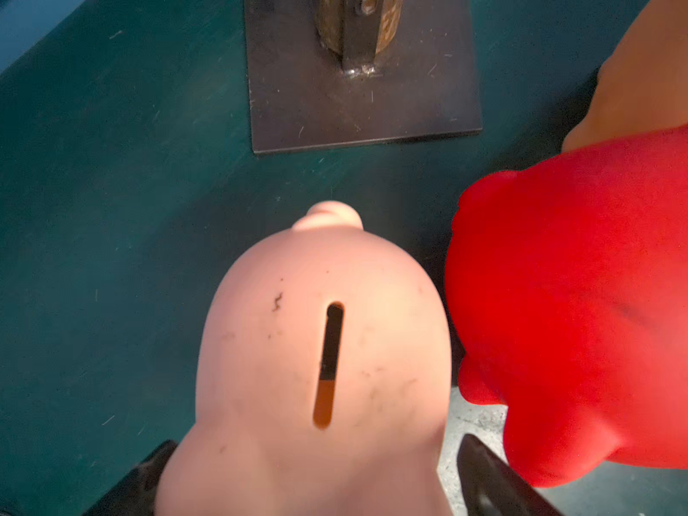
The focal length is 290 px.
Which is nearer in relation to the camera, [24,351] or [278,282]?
[278,282]

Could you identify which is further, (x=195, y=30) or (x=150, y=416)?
(x=195, y=30)

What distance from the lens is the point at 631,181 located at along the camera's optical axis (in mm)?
97

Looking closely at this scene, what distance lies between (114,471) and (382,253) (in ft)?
0.698

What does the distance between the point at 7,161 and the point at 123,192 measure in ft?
0.277

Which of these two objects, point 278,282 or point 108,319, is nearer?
point 278,282

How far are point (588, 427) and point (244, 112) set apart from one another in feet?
0.711

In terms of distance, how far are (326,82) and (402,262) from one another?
0.144 metres

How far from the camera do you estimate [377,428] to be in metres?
0.077

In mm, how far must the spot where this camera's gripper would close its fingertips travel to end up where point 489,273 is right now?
85

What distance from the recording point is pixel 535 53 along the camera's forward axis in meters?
0.195

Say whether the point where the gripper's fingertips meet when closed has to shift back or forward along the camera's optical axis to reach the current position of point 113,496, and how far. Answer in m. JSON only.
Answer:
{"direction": "back", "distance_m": 0.031}

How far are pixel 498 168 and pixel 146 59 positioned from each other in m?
0.238

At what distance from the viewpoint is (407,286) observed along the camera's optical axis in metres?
0.089

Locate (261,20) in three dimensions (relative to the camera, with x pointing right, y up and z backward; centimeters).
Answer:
(-5.5, 14.5, -18.9)

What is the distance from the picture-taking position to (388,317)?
8.4 centimetres

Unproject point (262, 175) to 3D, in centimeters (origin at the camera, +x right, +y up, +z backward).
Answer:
(-5.3, 4.9, -18.2)

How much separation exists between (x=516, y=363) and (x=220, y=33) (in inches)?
9.48

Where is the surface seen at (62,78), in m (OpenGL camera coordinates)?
(-0.191, 0.114, -0.181)

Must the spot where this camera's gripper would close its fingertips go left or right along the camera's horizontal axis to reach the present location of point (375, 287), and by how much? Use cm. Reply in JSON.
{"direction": "right", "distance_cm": 1.8}

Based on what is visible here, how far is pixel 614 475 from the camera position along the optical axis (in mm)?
177

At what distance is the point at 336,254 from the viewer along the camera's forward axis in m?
0.086

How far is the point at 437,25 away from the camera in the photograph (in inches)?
7.57

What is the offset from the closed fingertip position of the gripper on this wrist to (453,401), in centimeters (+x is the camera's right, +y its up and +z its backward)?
(7.3, -2.7, -8.2)

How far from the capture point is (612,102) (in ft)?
0.546
